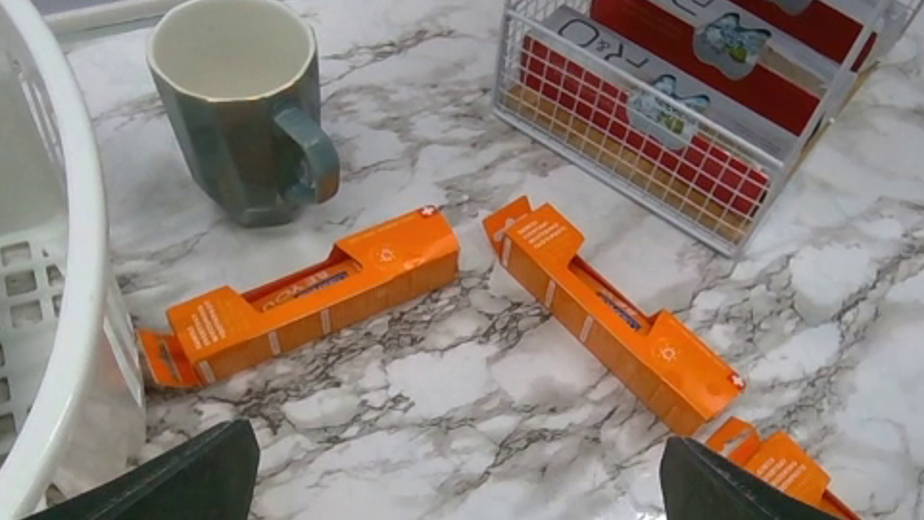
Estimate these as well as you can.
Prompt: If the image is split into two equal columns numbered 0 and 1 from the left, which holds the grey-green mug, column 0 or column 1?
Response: column 0

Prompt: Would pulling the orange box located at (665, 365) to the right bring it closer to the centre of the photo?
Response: no

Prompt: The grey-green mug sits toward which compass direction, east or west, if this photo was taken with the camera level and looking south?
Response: east

